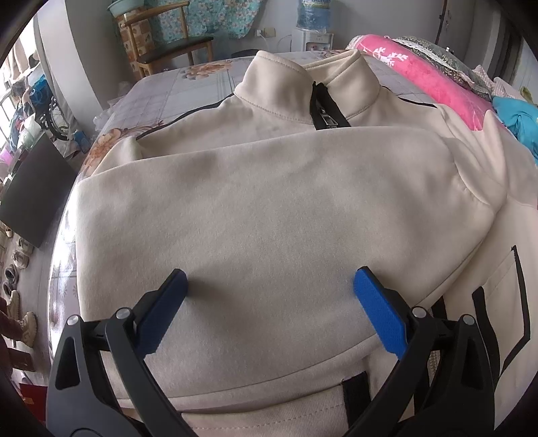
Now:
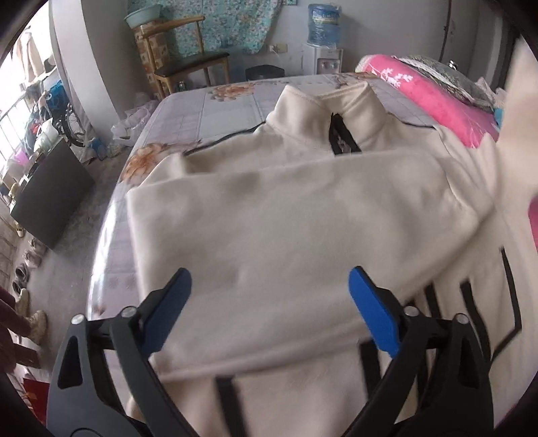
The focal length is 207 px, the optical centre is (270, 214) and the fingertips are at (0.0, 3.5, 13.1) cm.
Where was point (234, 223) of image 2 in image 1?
[184, 216]
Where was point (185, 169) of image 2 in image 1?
[134, 154]
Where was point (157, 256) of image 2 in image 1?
[95, 259]
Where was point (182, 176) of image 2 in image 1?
[129, 162]
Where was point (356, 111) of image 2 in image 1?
[344, 79]
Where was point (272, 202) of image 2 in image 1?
[233, 188]
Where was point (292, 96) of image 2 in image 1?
[263, 62]
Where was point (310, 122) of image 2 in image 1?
[286, 90]
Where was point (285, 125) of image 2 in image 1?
[255, 96]
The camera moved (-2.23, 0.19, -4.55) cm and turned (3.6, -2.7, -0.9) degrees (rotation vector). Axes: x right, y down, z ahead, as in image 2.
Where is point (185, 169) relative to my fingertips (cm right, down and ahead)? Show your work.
In image 1: (134, 154)
Lens distortion: too large to triangulate
Depth ≈ 20.9 cm
Right of the camera ≈ -9.3 cm
Down from the camera ≈ -4.9 cm
From the fingertips = (right, down, depth) − fingertips = (-9.3, -4.9, 20.9) − (0.0, 3.5, 13.1) = (-9.3, -8.4, 7.8) cm
Between the fingers? no
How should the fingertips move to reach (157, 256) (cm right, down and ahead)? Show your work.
In image 1: (95, 259)
Lens distortion: too large to triangulate
Depth ≈ 14.9 cm
Right of the camera ≈ -9.3 cm
Down from the camera ≈ 3.4 cm
From the fingertips = (right, down, depth) − fingertips = (-9.3, 3.4, 14.9) − (0.0, 3.5, 13.1) = (-9.3, -0.1, 1.8) cm
Between the fingers? no
